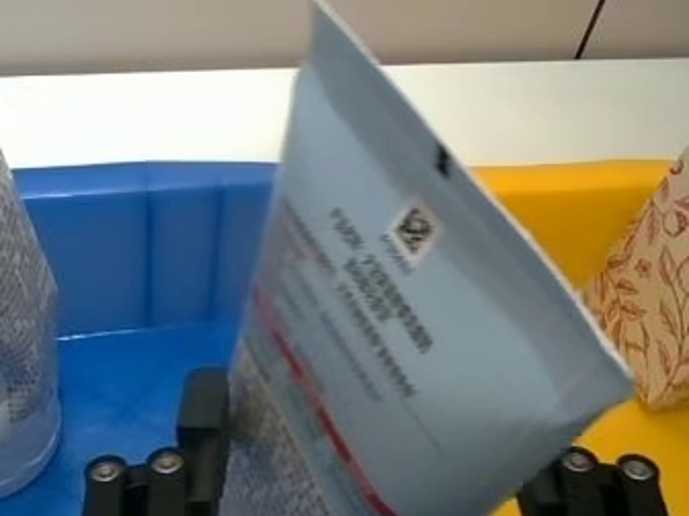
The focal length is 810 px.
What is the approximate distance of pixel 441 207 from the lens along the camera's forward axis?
111mm

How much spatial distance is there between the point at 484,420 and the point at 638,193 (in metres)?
0.233

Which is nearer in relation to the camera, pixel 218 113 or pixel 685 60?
pixel 218 113

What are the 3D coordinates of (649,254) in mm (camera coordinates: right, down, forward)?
(118, -1, 314)

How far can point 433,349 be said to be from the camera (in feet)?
0.382

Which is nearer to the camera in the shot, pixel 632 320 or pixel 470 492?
pixel 470 492

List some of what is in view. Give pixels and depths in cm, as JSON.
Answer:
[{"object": "leaning tube", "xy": [384, 347], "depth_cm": 12.5}]

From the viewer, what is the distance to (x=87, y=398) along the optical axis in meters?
0.270

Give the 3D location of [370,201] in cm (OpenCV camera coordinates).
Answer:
(0.4, -0.8, 12.2)

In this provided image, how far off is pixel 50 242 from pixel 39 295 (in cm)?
5.4

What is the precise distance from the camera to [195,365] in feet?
0.946

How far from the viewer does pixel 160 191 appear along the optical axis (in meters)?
0.254

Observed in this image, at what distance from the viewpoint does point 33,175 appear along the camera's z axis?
0.245m

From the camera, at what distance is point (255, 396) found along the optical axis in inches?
6.25

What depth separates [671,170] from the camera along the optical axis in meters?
0.303

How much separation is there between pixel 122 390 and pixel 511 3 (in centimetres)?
32.0

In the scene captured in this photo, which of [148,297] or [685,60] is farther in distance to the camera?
[685,60]
